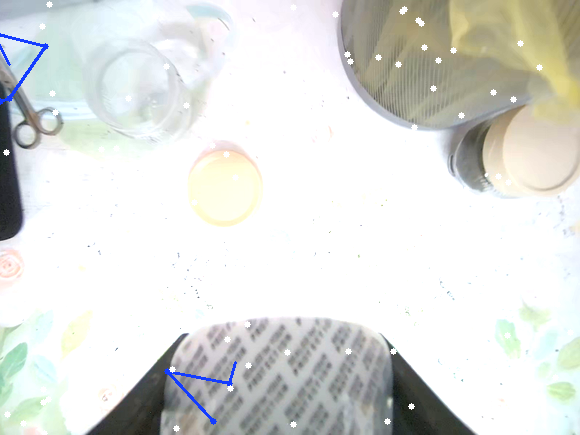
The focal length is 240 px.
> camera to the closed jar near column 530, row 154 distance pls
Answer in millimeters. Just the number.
222
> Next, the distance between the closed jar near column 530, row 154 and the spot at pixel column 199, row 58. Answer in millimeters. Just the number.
344
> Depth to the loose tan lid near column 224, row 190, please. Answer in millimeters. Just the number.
259
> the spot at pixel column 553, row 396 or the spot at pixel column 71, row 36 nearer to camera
spot at pixel column 71, row 36
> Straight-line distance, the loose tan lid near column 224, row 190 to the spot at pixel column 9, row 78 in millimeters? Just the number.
276
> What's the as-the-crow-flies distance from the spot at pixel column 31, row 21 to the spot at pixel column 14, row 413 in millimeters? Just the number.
412
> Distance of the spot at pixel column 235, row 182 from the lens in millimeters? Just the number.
259
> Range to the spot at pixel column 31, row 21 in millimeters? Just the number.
259
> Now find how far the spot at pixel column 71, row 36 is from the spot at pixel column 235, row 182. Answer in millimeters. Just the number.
248
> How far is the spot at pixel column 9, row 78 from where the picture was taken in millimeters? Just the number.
262
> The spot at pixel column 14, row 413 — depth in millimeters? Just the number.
268
